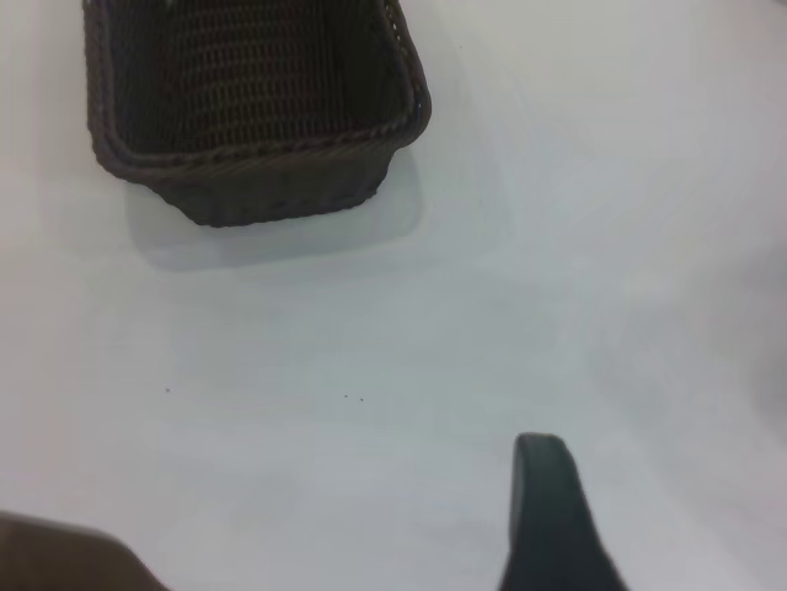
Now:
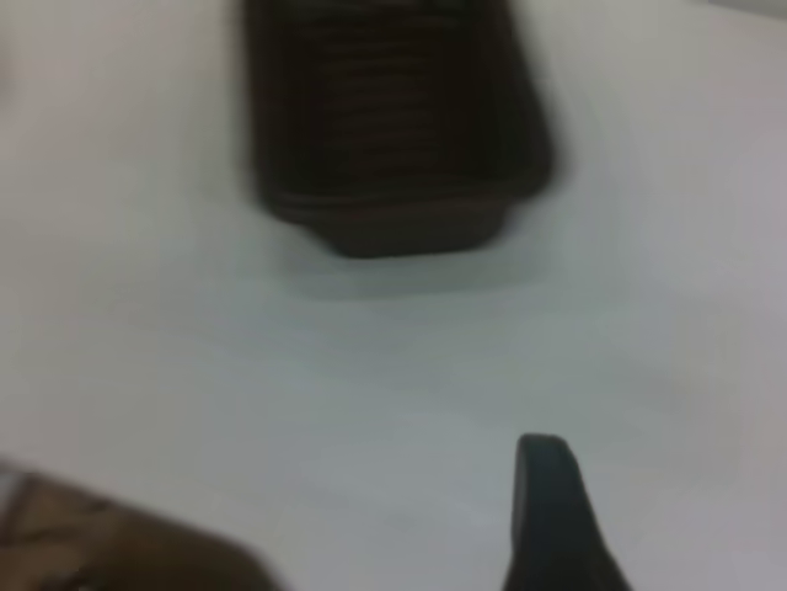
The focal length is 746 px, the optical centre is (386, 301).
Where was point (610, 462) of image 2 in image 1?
[475, 399]
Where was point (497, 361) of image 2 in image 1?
[358, 314]
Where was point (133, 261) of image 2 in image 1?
out of view
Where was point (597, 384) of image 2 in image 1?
[457, 327]
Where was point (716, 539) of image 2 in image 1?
[579, 460]
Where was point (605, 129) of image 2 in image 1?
[446, 85]
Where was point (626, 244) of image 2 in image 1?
[475, 192]
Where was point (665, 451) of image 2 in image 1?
[526, 382]
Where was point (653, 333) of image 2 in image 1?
[506, 273]
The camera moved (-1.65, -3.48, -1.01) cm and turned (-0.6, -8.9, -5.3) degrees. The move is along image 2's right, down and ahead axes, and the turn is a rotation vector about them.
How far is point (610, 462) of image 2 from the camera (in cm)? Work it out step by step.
Match in image 1: (475, 399)
Lens distortion: small
Corrected for the turn = (475, 399) rotated by (0.6, 8.9, 5.3) degrees = (586, 407)
Parallax in y = 407 - 462 = -55 px
Pixels from centre = 407 - 301 = 106 px
Depth = (focal length * move down - pixels from centre * move ahead) / parallax = (746 * (-3.48) - 106 * (-1.01)) / (-55) = (-2596.08 - (-107.06)) / (-55) = -2489.02 / (-55) = 45.3 cm
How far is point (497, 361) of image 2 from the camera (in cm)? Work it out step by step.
Match in image 1: (358, 314)
Lens distortion: small
Corrected for the turn = (358, 314) rotated by (0.6, 8.9, 5.3) degrees = (473, 309)
Parallax in y = 309 - 361 = -52 px
Pixels from centre = 309 - 301 = 8 px
Depth = (focal length * move down - pixels from centre * move ahead) / parallax = (746 * (-3.48) - 8 * (-1.01)) / (-52) = (-2596.08 - (-8.08)) / (-52) = -2588 / (-52) = 49.8 cm
